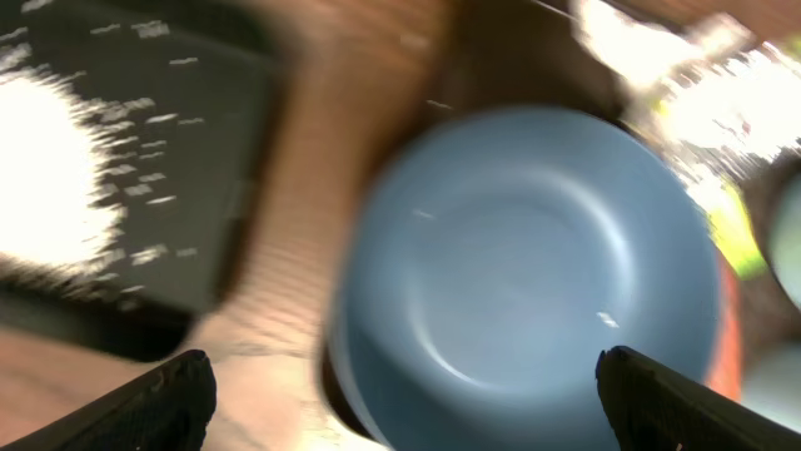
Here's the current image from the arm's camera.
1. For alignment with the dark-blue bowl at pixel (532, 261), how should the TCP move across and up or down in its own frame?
It's 8.0 cm right and 5.7 cm down.
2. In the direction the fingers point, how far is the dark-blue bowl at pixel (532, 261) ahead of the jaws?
14.5 cm in the pointing direction.
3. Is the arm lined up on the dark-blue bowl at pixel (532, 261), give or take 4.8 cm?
No
